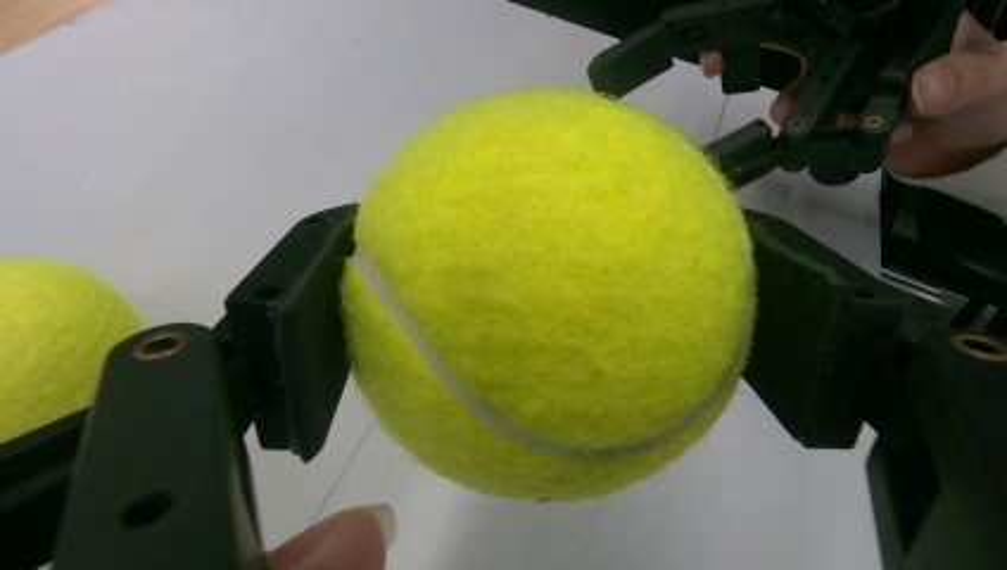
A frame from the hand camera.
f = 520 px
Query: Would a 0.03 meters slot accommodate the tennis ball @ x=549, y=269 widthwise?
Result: no
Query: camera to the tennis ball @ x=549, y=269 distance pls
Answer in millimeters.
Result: Estimated at 71 millimeters.
